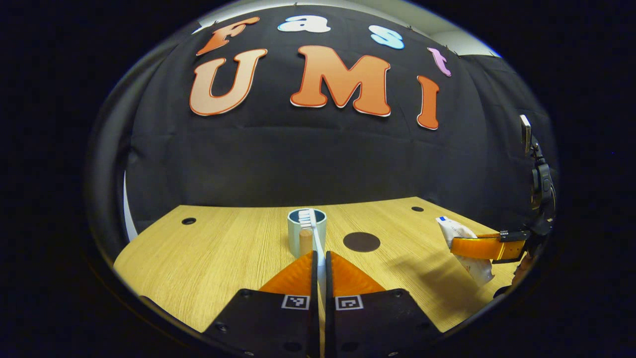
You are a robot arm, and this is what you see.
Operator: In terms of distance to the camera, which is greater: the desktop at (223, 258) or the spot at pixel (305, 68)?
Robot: the spot at pixel (305, 68)
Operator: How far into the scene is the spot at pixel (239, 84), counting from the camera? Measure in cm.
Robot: 40.7 centimetres
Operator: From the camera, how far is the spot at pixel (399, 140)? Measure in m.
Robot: 0.563 metres
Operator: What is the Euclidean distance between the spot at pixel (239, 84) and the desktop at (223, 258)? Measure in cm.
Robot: 60.0 centimetres
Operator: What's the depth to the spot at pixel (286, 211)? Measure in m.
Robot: 0.553 metres
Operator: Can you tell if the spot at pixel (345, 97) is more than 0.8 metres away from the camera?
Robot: nope
